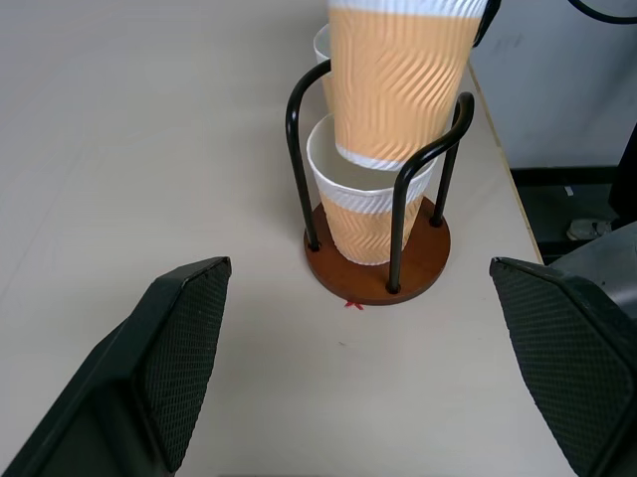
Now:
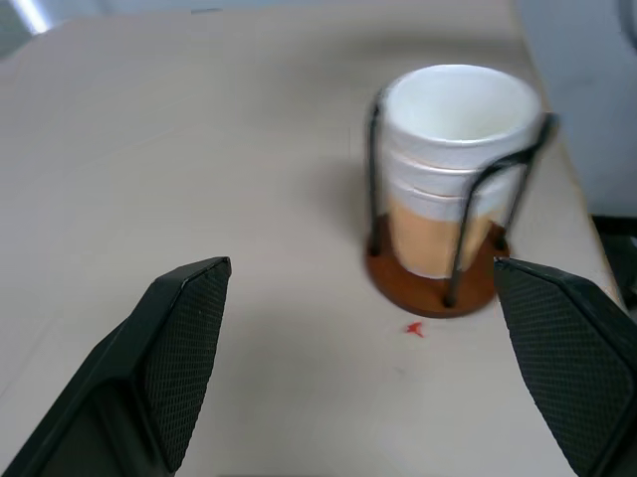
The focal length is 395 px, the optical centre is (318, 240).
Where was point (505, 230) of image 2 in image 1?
[438, 207]
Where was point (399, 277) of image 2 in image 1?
[342, 268]
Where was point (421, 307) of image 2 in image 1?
[367, 297]
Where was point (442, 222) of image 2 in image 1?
[374, 215]
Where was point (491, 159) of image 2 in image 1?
[413, 152]
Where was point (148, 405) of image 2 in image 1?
on the gripper
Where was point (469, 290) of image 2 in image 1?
[410, 274]
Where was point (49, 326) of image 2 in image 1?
out of view
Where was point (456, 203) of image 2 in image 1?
[385, 196]
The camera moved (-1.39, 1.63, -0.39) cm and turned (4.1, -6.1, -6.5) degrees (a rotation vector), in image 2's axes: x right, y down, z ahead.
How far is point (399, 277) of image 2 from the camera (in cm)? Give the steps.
Match in image 1: (342, 268)
Lens distortion: small
Without the rotation = (342, 268) rotated by (-4.1, 6.1, 6.5) degrees = (380, 302)
Parallax in y = 302 − 277 = 25 px
Pixels from centre = 302 − 240 = 62 px
Depth = (focal length × move down − pixels from centre × move ahead) / parallax = (395 × 1.63 − 62 × (-0.39)) / 25 = (643.85 − (-24.18)) / 25 = 668.03 / 25 = 26.7 cm
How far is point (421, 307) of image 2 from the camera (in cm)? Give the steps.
Match in image 1: (367, 297)
Lens distortion: small
Without the rotation = (367, 297) rotated by (-4.1, 6.1, 6.5) degrees = (403, 335)
Parallax in y = 335 − 307 = 28 px
Pixels from centre = 335 − 240 = 95 px
Depth = (focal length × move down − pixels from centre × move ahead) / parallax = (395 × 1.63 − 95 × (-0.39)) / 28 = (643.85 − (-37.05)) / 28 = 680.9 / 28 = 24.3 cm
